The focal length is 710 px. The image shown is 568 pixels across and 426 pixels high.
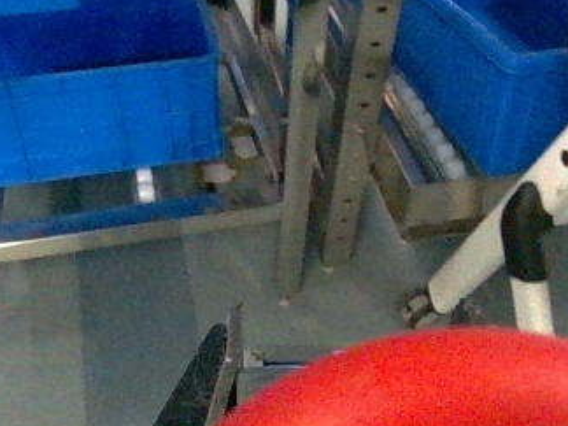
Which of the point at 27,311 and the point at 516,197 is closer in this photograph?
the point at 516,197

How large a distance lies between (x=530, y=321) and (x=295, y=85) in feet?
1.231

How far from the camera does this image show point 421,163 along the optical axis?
946mm

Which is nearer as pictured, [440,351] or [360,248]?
[440,351]

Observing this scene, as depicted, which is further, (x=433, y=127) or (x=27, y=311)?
(x=27, y=311)

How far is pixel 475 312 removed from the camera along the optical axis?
114.8 cm

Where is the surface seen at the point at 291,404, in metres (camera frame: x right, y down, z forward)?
(0.001, 0.019, 0.071)

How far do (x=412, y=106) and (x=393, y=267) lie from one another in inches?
12.97

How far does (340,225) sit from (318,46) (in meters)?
0.387

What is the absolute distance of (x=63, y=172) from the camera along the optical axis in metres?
1.006

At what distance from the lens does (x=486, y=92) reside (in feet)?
2.721

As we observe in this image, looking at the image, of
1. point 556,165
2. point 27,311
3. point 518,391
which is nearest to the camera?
point 518,391

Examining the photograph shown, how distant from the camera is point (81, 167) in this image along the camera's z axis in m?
1.007

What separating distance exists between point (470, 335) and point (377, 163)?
3.050 ft

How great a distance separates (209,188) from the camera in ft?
4.389

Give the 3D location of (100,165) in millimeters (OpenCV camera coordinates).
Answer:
(-262, -68, 1011)

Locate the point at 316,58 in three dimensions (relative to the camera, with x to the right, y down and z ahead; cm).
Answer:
(3.6, -17.5, 80.2)

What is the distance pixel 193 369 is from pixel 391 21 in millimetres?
780

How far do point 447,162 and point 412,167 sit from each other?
0.075m

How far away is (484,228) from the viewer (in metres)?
0.881

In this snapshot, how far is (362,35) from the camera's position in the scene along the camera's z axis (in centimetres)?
82.9

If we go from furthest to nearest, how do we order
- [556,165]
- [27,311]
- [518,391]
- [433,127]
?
[27,311], [433,127], [556,165], [518,391]

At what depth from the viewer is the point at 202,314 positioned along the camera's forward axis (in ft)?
3.856
